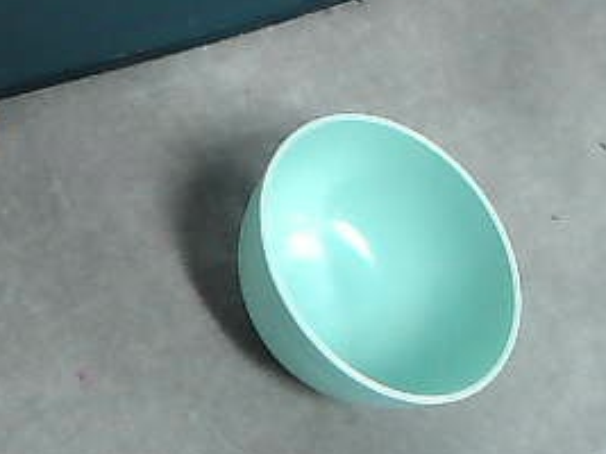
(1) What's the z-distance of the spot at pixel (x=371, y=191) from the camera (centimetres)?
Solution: 44.7 cm
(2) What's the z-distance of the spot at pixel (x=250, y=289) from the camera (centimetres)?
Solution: 38.0 cm
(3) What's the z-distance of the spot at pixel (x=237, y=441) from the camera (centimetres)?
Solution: 38.6 cm
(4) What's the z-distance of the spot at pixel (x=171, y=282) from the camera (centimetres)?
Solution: 40.1 cm
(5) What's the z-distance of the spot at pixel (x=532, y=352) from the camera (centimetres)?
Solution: 49.0 cm
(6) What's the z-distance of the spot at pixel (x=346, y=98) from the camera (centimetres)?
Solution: 50.0 cm
